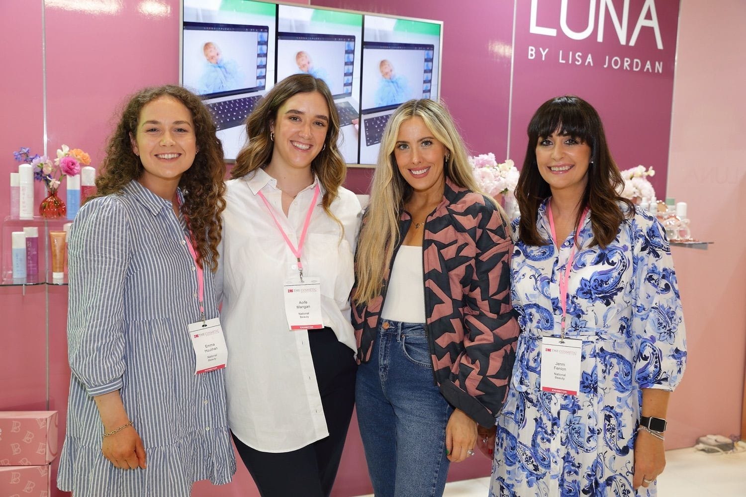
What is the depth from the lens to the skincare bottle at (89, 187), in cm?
299.8
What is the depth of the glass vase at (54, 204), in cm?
293.8
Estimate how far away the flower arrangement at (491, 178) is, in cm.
352.0
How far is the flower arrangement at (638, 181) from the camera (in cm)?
384.2
